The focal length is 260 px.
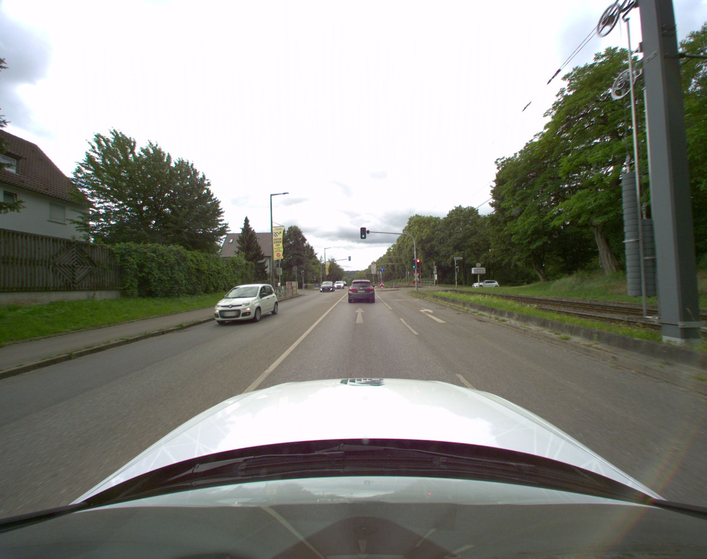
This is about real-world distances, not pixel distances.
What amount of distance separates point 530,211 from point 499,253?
863cm

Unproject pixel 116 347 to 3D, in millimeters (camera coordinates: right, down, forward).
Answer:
(-6472, 1840, 7090)

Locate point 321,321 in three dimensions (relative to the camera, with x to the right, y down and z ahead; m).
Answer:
(-1.35, 1.56, 9.73)

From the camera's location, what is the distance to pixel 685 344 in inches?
185

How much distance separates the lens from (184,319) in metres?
11.5

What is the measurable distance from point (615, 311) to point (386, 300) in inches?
475

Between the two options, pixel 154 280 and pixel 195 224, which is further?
pixel 195 224

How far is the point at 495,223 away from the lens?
30.6 metres

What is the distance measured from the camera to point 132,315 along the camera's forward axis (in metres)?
10.8

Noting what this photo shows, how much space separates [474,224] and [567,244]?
20.5 meters

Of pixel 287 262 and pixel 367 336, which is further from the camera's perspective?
pixel 287 262

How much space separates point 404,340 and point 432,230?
158 ft

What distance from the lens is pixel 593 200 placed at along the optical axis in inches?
750

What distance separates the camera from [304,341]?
6.50m

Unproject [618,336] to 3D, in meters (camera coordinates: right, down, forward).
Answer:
(4.98, 1.11, 5.07)

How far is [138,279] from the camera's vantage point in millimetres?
13798

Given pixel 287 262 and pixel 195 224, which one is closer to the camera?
pixel 195 224

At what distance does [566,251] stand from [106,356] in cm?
3678

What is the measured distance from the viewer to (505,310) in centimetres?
903

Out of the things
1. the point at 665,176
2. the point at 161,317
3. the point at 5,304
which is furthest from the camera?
the point at 161,317

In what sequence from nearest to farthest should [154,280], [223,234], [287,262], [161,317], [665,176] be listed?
[665,176] < [161,317] < [154,280] < [223,234] < [287,262]

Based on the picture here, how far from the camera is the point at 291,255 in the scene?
49.3 metres

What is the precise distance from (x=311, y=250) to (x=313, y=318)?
65.8 metres
